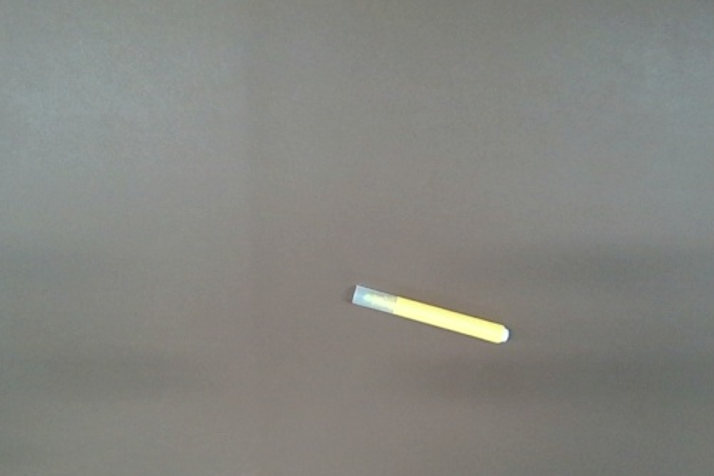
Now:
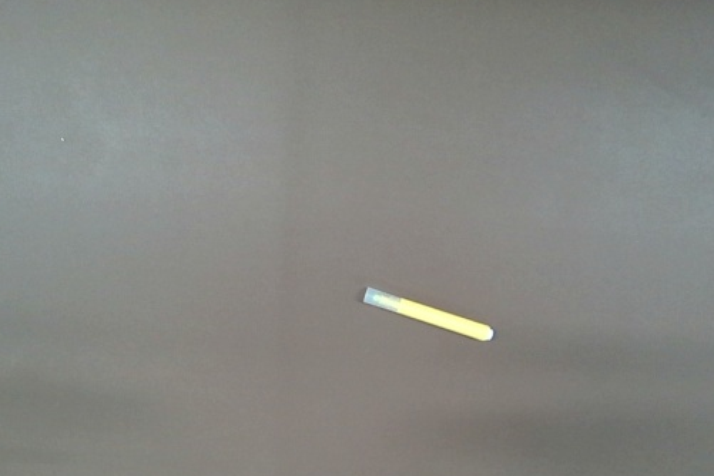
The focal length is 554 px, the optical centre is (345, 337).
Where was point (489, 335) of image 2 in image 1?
[504, 336]
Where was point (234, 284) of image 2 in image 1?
[198, 287]
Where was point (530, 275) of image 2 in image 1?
[553, 263]
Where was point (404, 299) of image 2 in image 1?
[400, 298]
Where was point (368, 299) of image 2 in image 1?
[358, 300]
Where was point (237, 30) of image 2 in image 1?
out of view
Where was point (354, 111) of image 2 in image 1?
[329, 68]
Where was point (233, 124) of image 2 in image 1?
[180, 93]
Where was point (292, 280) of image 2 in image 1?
[267, 279]
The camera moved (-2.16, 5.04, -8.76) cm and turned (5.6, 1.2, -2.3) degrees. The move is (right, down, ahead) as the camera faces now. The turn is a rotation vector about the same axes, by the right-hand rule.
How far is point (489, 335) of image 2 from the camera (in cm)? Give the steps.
In image 1: (504, 336)
Lens distortion: small
With the camera's turn undone = (504, 336) rotated by (-5.6, -1.2, 2.3) degrees = (491, 396)
Shift in y = 396 - 335 = 61 px
Pixels from centre = 396 - 337 = 59 px
Depth = (focal length * move down - pixels from centre * move ahead) / shift = (554 * 5.04 - 59 * (-8.76)) / 61 = (2792.16 - (-516.84)) / 61 = 3309 / 61 = 54.2 cm
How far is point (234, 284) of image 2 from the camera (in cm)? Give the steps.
In image 1: (198, 287)
Lens distortion: small
With the camera's turn undone = (198, 287) rotated by (-5.6, -1.2, 2.3) degrees = (187, 335)
Shift in y = 335 - 284 = 51 px
Pixels from centre = 335 - 337 = -2 px
Depth = (focal length * move down - pixels from centre * move ahead) / shift = (554 * 5.04 - (-2) * (-8.76)) / 51 = (2792.16 - 17.52) / 51 = 2774.64 / 51 = 54.4 cm
